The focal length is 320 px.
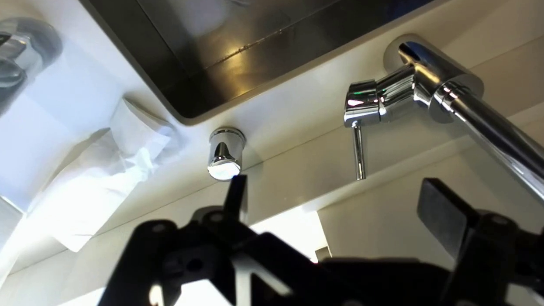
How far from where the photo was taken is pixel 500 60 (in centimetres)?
39.5

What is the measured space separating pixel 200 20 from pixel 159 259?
462mm

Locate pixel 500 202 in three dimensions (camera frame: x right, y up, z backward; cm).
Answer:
(21.5, -4.6, -30.1)

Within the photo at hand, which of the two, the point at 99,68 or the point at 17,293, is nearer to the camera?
the point at 99,68

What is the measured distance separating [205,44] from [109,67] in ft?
0.637

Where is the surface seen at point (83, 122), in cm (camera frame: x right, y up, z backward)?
(-22.2, 3.5, -37.8)

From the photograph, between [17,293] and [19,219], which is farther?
[17,293]

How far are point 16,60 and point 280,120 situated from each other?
26.8 centimetres

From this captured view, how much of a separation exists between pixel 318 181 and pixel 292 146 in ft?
0.260

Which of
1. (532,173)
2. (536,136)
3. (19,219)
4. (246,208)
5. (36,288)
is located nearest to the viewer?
(246,208)

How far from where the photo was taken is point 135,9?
0.442 metres

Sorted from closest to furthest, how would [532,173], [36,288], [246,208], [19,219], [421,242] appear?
[246,208], [532,173], [421,242], [19,219], [36,288]

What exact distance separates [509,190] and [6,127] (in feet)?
1.769

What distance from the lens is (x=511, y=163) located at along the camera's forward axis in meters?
0.233

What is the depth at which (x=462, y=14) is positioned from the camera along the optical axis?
1.190ft

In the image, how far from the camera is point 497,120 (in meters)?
0.254

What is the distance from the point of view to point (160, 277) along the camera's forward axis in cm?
8.6

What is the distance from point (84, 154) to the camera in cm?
38.3

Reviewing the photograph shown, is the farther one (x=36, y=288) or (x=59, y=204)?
(x=36, y=288)

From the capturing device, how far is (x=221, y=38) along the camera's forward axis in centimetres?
50.5

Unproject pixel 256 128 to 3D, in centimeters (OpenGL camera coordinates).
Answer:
(-2.0, 3.1, -41.7)

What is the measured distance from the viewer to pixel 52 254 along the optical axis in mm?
518

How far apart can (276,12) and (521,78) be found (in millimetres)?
333
